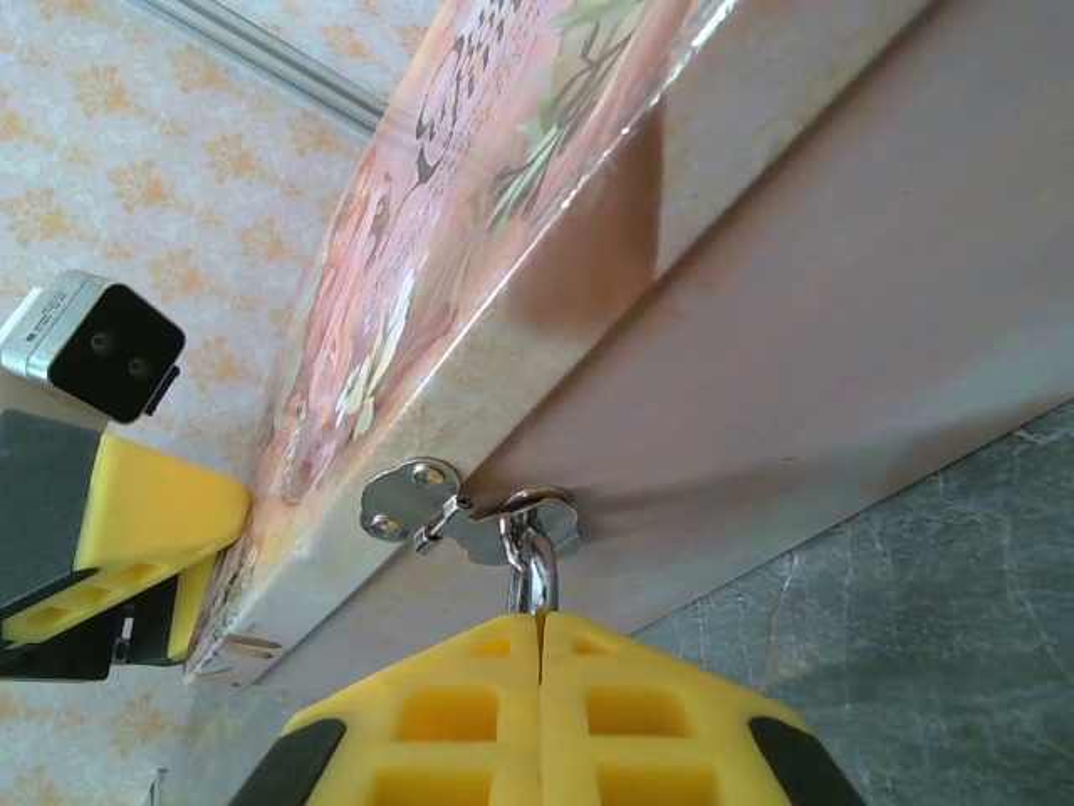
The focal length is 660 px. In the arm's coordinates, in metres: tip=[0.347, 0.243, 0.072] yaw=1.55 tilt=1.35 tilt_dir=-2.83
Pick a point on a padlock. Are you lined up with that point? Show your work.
Padlock: pixel (534, 571)
Where the gripper would land if lowered vertically: (801, 709)
Error right in the picture ≈ -0.001 m
Error up in the picture ≈ 0.011 m
Picture right, in the arm's axes = (cos(yaw), sin(yaw)) = (cos(1.55), sin(1.55)) = (0.021, 1.000)
Picture up, in the arm's axes = (-sin(yaw), cos(yaw)) = (-1.000, 0.021)
Move = error right × picture right + error up × picture up = -0.001 × (0.021, 1.000) + 0.011 × (-1.000, 0.021) = (-0.011, -0.001) m
Target = tip + move = (0.347, 0.243) + (-0.011, -0.001) = (0.336, 0.242) m
Length of the move = √((-0.011)² + (-0.001)²) = 0.011 m
Lined up (within 0.02 m)? 0.011 < 0.02, so yes
